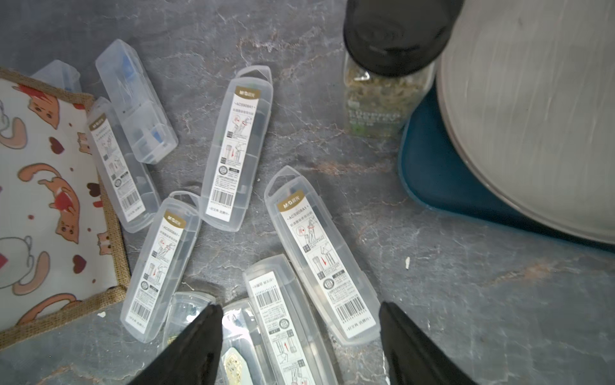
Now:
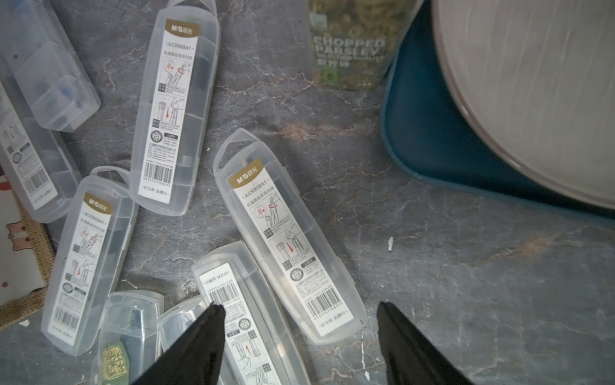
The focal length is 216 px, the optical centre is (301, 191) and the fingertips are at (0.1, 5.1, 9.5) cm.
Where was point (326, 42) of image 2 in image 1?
[357, 113]
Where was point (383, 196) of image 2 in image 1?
[400, 222]
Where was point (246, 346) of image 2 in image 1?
[284, 343]
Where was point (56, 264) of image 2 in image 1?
[138, 265]
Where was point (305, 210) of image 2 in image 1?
[336, 232]
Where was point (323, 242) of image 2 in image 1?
[350, 258]
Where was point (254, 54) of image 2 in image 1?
[298, 109]
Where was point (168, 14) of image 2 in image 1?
[238, 83]
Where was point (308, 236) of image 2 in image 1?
[339, 252]
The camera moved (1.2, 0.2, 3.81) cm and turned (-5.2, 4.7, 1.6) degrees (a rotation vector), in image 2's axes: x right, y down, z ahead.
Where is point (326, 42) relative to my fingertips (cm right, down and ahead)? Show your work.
Match in image 1: (357, 113)
Lens distortion: small
Without the rotation = (357, 113) rotated by (5.2, -4.7, -1.6) degrees = (338, 90)
Shift in y = 90 - 42 = 48 px
Pixels from centre = 90 - 191 = -101 px
Depth = (focal length * move down - pixels from centre * move ahead) / shift = (216 * 0.2 - (-101) * 3.81) / 48 = (43.2 - (-384.81)) / 48 = 428.01 / 48 = 8.9 cm
Right of the camera ~ 1.0 cm
Down from the camera ~ -5.7 cm
Offset = (right, down, depth) - fingertips = (1.0, -5.7, 8.9) - (0.1, 5.1, 9.5) = (0.9, -10.8, -0.6) cm
If I closed now, would that point be between the fingertips? no
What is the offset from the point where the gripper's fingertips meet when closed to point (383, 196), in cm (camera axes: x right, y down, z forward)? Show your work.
Match in image 1: (400, 222)
Lens distortion: small
Without the rotation = (400, 222) rotated by (5.2, -4.7, -1.6) degrees = (379, 199)
Shift in x = 379 - 383 = -4 px, too small to triangulate
Depth ~ 14.5 cm
Right of the camera = (x - centre x) * depth / focal length = (383 - 301) * 14.5 / 216 = 5.5 cm
Down from the camera = (y - centre y) * depth / focal length = (196 - 191) * 14.5 / 216 = 0.3 cm
Offset = (right, down, depth) - fingertips = (5.5, 0.3, 14.5) - (0.1, 5.1, 9.5) = (5.4, -4.8, 5.0) cm
If I closed now, would that point be between the fingertips? no
